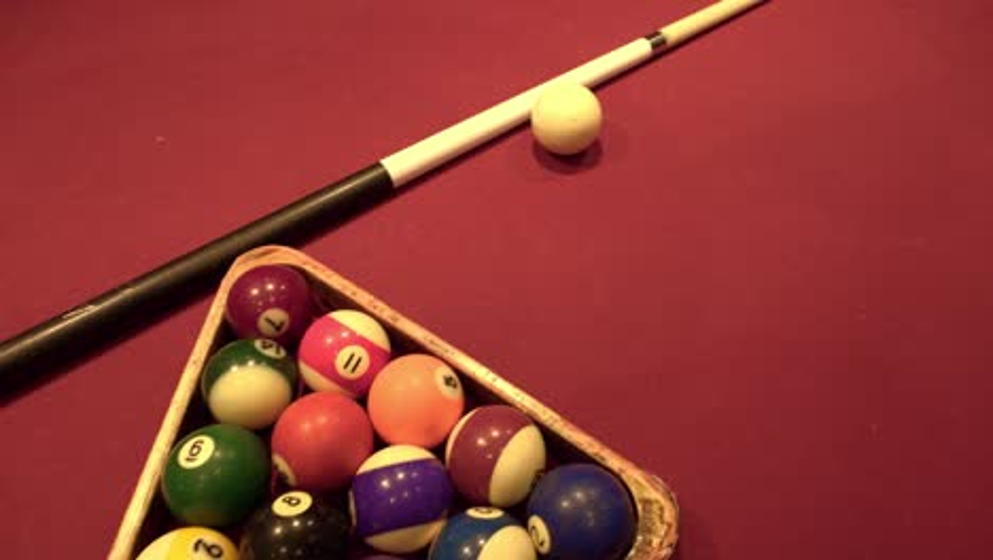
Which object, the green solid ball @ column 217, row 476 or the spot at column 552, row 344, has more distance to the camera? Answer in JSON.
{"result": "spot at column 552, row 344"}
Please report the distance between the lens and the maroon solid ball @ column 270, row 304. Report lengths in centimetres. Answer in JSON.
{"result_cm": 64.6}
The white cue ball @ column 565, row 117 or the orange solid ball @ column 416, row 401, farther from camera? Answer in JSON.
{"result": "white cue ball"}
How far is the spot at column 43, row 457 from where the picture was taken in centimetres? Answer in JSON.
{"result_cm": 66.5}
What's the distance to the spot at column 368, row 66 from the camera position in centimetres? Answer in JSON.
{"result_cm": 91.4}
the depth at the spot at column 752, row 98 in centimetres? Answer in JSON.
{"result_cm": 89.3}
